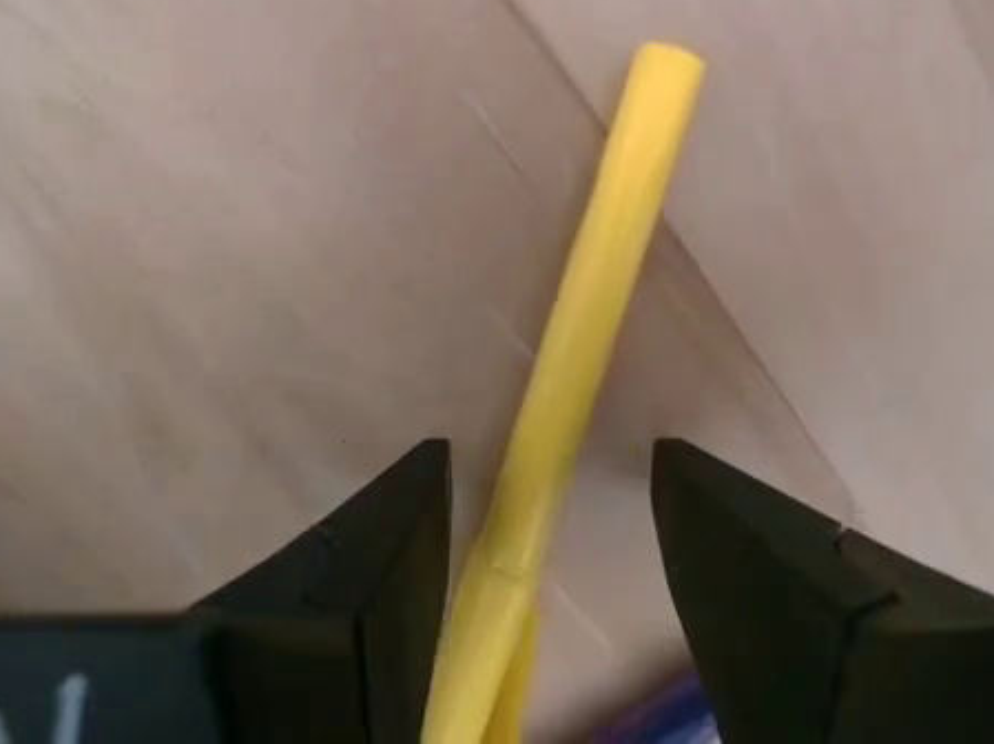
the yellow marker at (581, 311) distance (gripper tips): 1.1in
